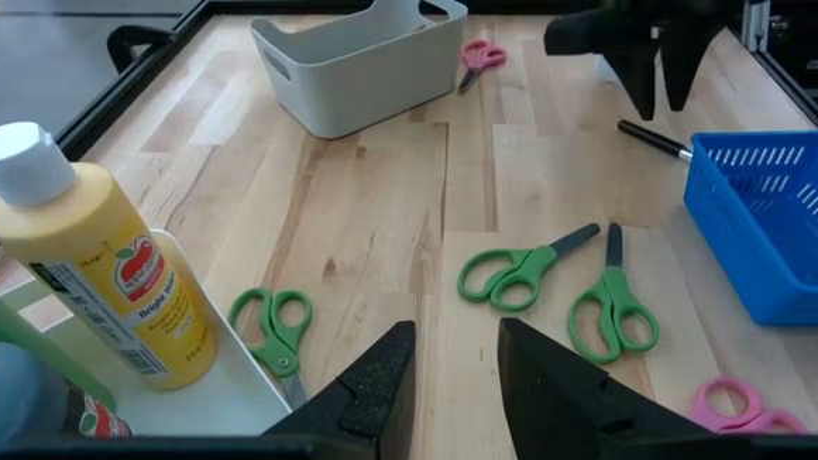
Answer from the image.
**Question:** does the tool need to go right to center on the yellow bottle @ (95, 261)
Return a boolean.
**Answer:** False

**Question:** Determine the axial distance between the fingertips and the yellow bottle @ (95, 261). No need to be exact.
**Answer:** Approximately 8cm.

